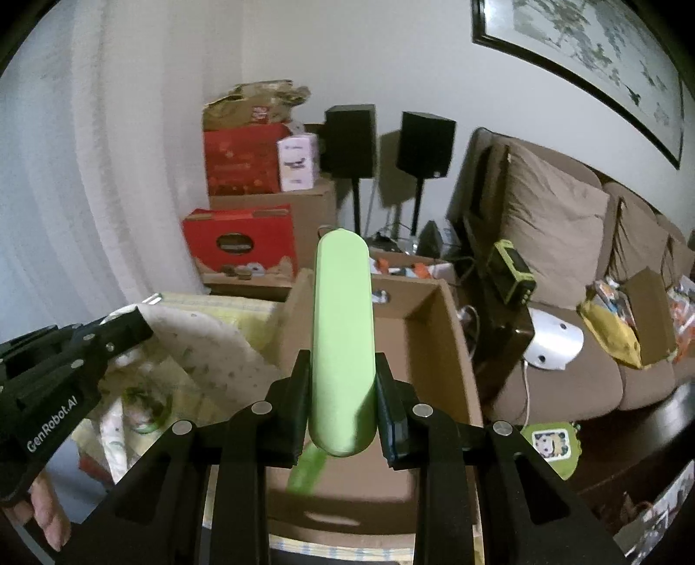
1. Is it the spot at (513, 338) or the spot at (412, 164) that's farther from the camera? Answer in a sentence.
Comparing the spot at (412, 164) and the spot at (513, 338), the more distant object is the spot at (412, 164).
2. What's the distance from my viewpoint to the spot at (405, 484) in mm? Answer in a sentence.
Judging by eye, the spot at (405, 484) is 253 mm from the camera.
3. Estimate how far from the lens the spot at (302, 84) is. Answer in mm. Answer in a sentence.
The estimated depth of the spot at (302, 84) from the camera is 794 mm.
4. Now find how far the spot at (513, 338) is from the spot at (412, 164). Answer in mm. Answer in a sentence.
In the real scene, the spot at (412, 164) and the spot at (513, 338) are separated by 665 mm, point to point.
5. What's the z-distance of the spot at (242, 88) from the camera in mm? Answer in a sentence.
The z-distance from the camera to the spot at (242, 88) is 624 mm.
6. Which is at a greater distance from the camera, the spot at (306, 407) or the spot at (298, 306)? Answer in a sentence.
Seen from the camera, of the spot at (306, 407) and the spot at (298, 306) the further one is the spot at (298, 306).
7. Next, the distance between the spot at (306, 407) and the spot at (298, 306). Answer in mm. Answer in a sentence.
A straight line from the spot at (306, 407) to the spot at (298, 306) would be 293 mm long.
